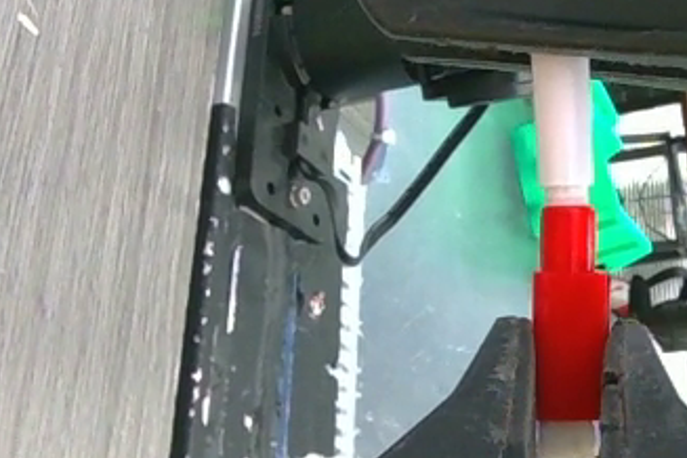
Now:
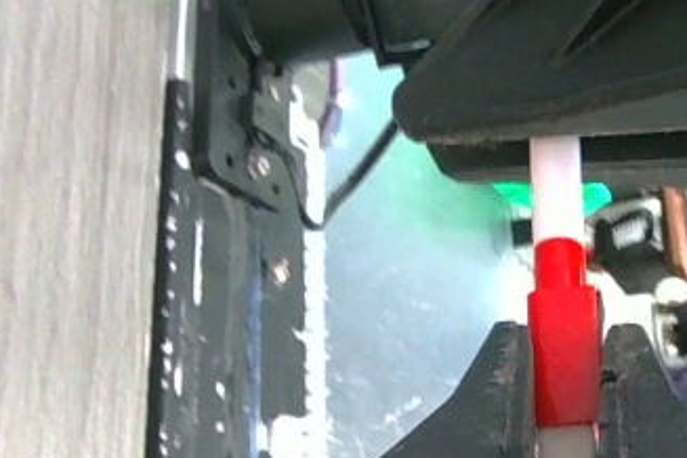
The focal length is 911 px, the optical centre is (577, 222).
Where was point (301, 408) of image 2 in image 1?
[330, 448]
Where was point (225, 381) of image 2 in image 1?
[254, 414]
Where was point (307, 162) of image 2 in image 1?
[349, 196]
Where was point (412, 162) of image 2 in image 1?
[452, 200]
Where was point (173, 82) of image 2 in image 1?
[219, 107]
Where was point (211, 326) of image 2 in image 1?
[242, 356]
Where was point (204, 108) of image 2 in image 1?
[249, 134]
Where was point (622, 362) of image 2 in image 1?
on the gripper
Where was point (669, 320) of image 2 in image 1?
out of view
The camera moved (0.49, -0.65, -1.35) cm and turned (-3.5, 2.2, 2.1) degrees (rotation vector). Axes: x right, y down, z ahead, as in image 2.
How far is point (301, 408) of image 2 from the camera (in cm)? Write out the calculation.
Same point in image 1: (330, 448)
Lens distortion: small
Without the rotation = (330, 448) rotated by (3.5, -2.2, -2.1) degrees = (303, 401)
Shift in y = 401 − 408 = -7 px, too small to triangulate
Depth by eye ≈ 45.8 cm
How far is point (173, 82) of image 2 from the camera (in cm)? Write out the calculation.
Same point in image 1: (219, 107)
Lens distortion: small
Without the rotation = (219, 107) rotated by (3.5, -2.2, -2.1) degrees = (169, 62)
Shift in y = 62 − 82 = -20 px
Pixels from centre = 62 − 222 = -160 px
Depth = (focal length × move down − pixels from centre × move ahead) ÷ shift = (911 × (-0.65) − (-160) × (-1.35)) ÷ (-20) = (-592.15 − 216) ÷ (-20) = -808.15 ÷ (-20) = 40.4 cm
